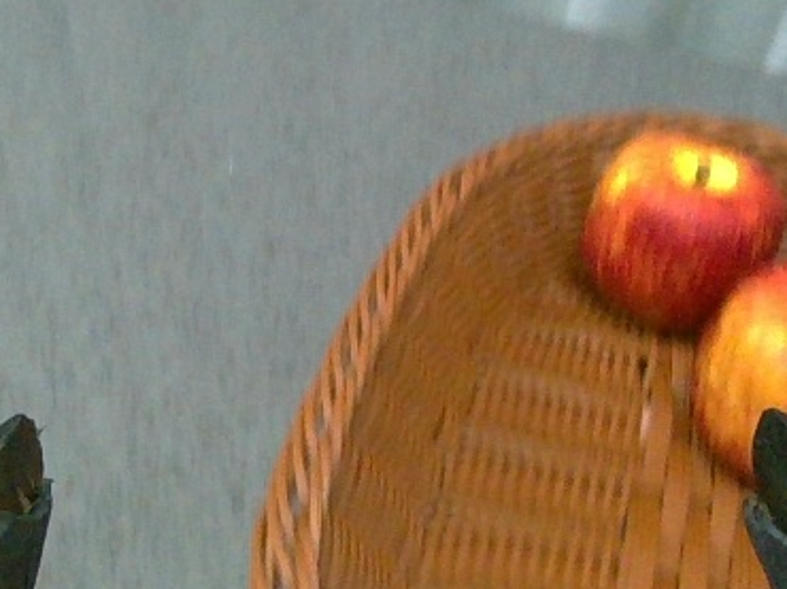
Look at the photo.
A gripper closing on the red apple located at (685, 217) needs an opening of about 61 millimeters.
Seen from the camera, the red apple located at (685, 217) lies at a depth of 295 millimeters.
